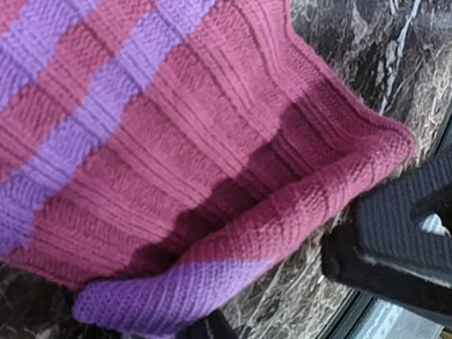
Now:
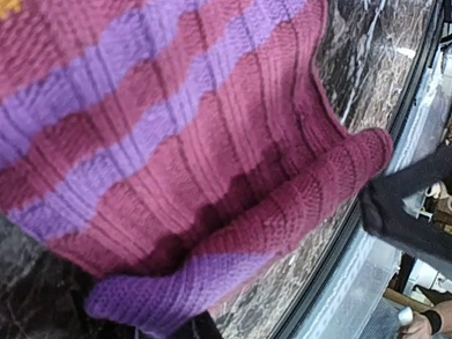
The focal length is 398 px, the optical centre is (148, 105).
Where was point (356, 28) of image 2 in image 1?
[382, 32]
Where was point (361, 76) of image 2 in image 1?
[393, 85]
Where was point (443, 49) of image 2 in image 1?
out of view
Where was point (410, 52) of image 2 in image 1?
out of view
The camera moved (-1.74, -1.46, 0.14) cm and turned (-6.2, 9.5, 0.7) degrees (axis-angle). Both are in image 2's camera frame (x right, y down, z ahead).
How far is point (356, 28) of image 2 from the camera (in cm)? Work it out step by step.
In image 1: (382, 32)
Lens distortion: too large to triangulate
Estimated depth: about 15.5 cm
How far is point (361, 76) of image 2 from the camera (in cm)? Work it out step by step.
In image 1: (393, 85)
Lens distortion: too large to triangulate
Estimated depth: about 17.2 cm
